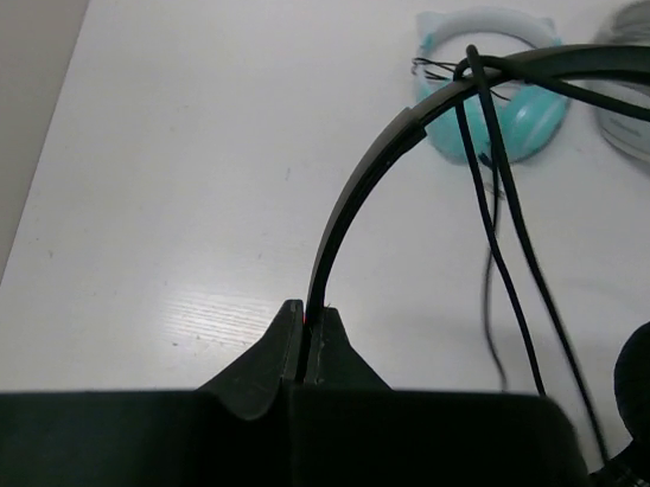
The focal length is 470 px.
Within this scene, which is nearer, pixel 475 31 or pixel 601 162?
pixel 601 162

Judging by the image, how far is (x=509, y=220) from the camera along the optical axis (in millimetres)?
523

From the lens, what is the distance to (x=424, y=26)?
1.878 feet

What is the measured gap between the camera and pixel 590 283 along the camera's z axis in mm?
500

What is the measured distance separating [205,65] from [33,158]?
0.771 ft

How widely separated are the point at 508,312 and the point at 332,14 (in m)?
0.427

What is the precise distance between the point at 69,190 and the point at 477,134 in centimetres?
46.9

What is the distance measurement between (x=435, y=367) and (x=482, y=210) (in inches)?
7.25

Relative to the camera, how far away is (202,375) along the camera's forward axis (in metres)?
0.490

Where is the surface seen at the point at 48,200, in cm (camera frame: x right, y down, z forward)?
(-32.6, -5.0, 55.1)

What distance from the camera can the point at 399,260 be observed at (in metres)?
0.516

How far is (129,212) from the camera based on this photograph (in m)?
0.543

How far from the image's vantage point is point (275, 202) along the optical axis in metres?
0.540

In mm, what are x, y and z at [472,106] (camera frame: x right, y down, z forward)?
(151, -141, 479)

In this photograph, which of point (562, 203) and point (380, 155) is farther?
point (562, 203)

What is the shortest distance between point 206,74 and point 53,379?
1.304ft

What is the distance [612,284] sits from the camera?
19.64 inches

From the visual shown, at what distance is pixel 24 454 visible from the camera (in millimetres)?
31

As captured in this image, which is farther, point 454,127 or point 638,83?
point 454,127

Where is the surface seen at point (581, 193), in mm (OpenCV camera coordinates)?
(294, -57, 528)

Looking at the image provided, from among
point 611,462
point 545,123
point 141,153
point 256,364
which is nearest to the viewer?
point 256,364

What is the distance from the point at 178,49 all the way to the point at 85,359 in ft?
1.292

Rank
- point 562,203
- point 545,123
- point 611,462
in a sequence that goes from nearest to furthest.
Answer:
point 611,462
point 545,123
point 562,203
